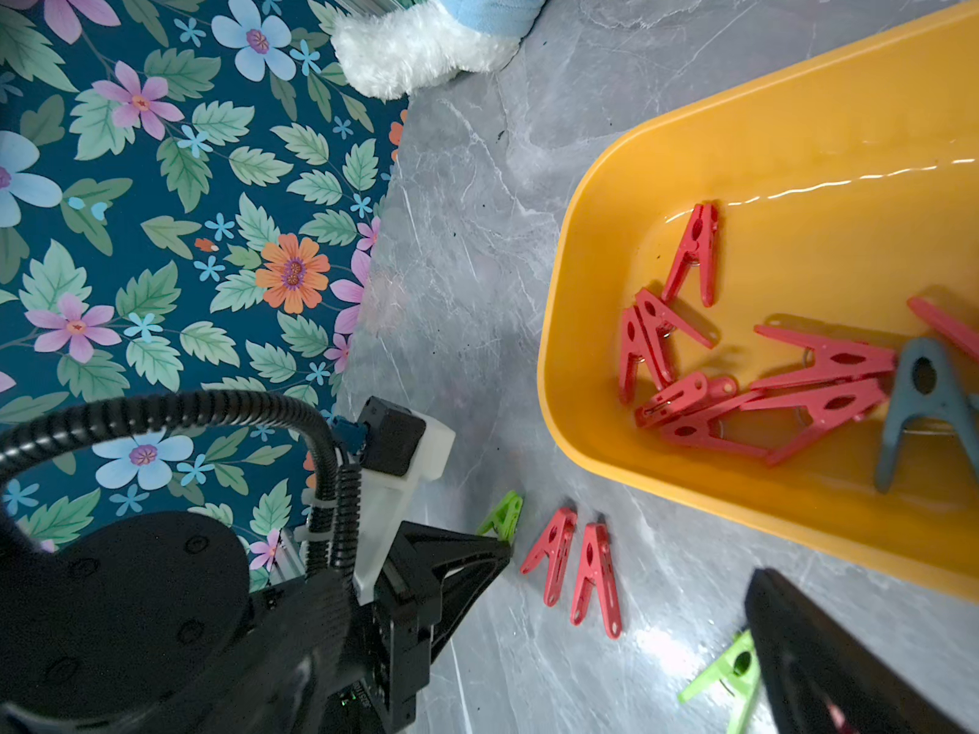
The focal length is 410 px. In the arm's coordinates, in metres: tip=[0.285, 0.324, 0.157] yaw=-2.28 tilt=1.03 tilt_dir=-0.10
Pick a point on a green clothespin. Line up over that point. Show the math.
Green clothespin: pixel (732, 671)
Going straight down, the gripper lands at: (749, 547)
Gap right in the image ≈ -0.011 m
Gap up in the image ≈ -0.048 m
Image right, in the arm's axes = (cos(yaw), sin(yaw)) = (cos(-2.28), sin(-2.28)) = (-0.651, -0.759)
Image up, in the arm's axes = (-sin(yaw), cos(yaw)) = (0.759, -0.651)
Move = gap right × image right + gap up × image up = -0.011 × (-0.651, -0.759) + (-0.048) × (0.759, -0.651) = (-0.029, 0.040) m
New position = tip + move = (0.285, 0.324) + (-0.029, 0.040) = (0.256, 0.364) m
Length of the move = √((-0.029)² + 0.040²) = 0.049 m
Lined up before moving (within 0.02 m)? 0.049 ≥ 0.02, so no
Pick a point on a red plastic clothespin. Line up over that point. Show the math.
Red plastic clothespin: pixel (552, 544)
Going straight down, the gripper lands at: (749, 547)
Gap right in the image ≈ -0.112 m
Gap up in the image ≈ -0.006 m
Image right, in the arm's axes = (cos(yaw), sin(yaw)) = (cos(-2.28), sin(-2.28)) = (-0.651, -0.759)
Image up, in the arm's axes = (-sin(yaw), cos(yaw)) = (0.759, -0.651)
Move = gap right × image right + gap up × image up = -0.112 × (-0.651, -0.759) + (-0.006) × (0.759, -0.651) = (0.068, 0.089) m
New position = tip + move = (0.285, 0.324) + (0.068, 0.089) = (0.353, 0.413) m
Length of the move = √(0.068² + 0.089²) = 0.112 m
Lined up before moving (within 0.02 m)? 0.112 ≥ 0.02, so no
